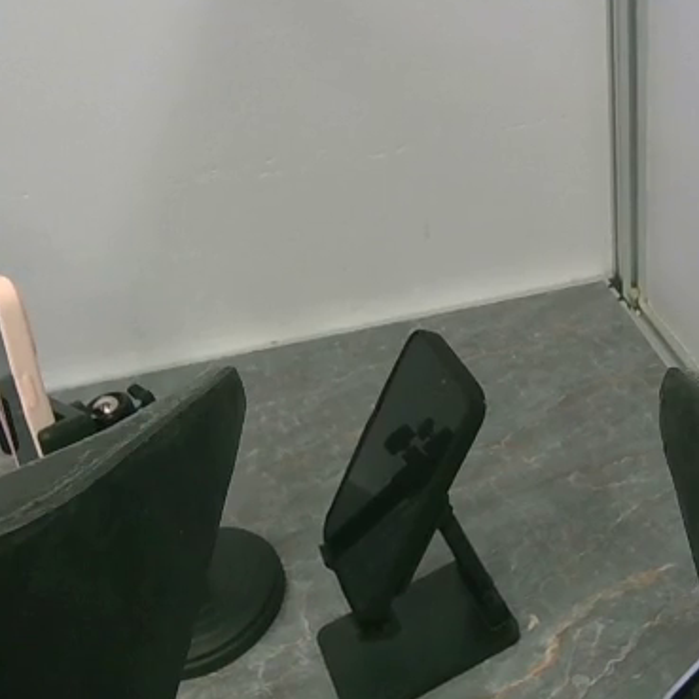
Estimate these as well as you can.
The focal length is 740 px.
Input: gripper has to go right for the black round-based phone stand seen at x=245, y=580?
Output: No.
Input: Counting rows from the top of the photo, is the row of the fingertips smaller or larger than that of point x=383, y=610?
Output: Smaller.
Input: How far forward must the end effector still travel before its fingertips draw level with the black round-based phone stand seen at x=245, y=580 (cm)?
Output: 9.1
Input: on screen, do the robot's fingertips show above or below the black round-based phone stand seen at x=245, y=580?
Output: Above.
